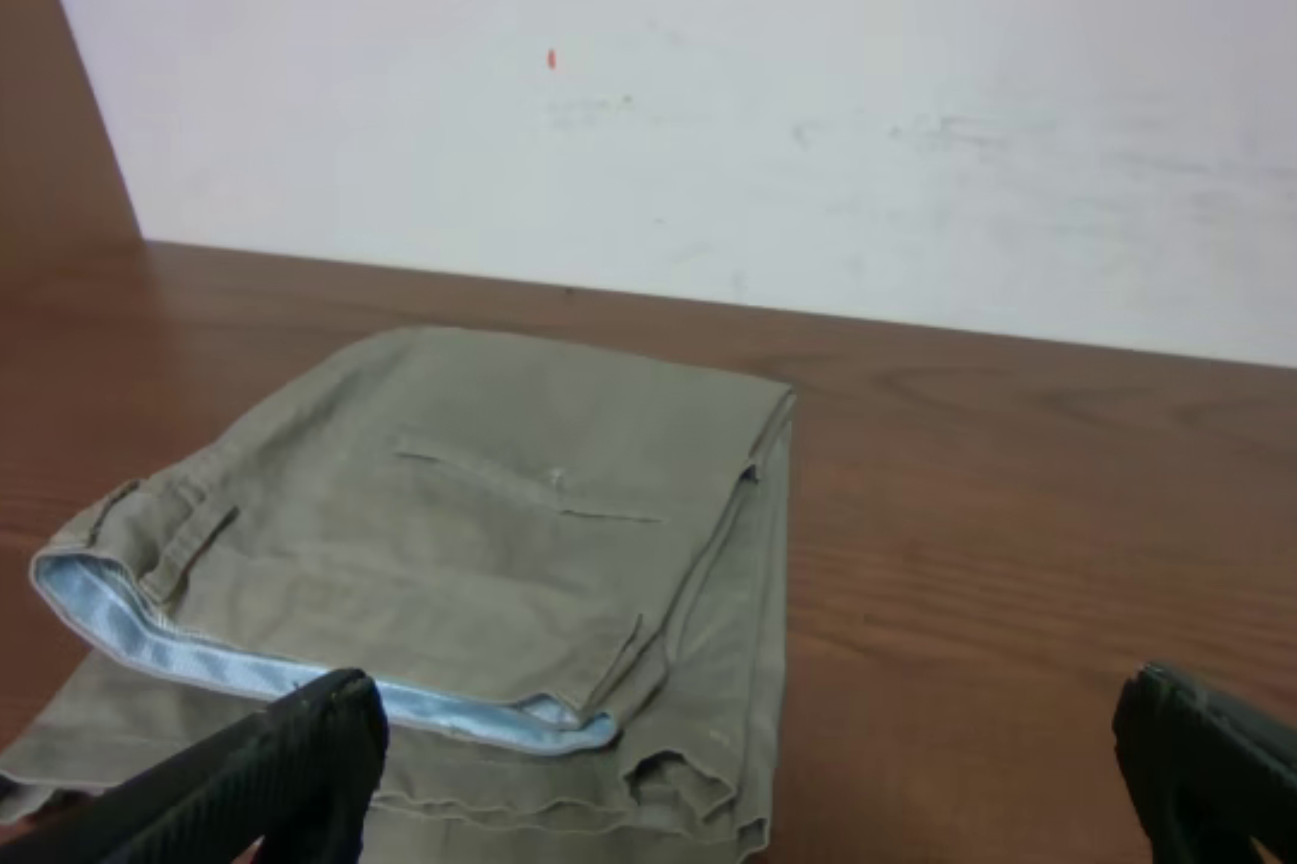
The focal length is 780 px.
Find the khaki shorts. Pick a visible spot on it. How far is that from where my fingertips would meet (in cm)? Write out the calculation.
Where the fingertips would meet: at (746, 709), depth ≈ 9.5 cm
Khaki shorts: at (460, 540), depth ≈ 31.4 cm
Ahead = object depth - fingertip depth = 31.4 - 9.5 = 21.9 cm
Right of the fingertips ≈ -11.7 cm
Down from the fingertips ≈ 1.0 cm
Total distance = √(ahead² + right² + down²) = √(21.9² + (-11.7)² + 1.0²) = 24.8 cm
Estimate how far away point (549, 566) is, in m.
0.310
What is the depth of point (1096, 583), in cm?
36.9
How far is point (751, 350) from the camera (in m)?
0.545
